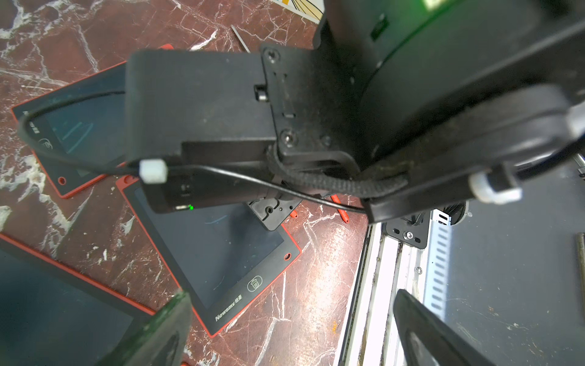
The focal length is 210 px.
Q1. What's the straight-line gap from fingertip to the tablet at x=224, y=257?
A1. approx. 19.7 cm

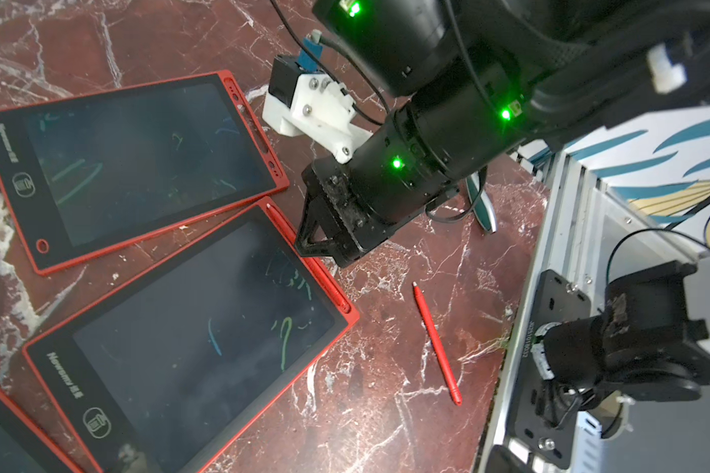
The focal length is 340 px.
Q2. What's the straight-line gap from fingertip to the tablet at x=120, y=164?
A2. approx. 30.2 cm

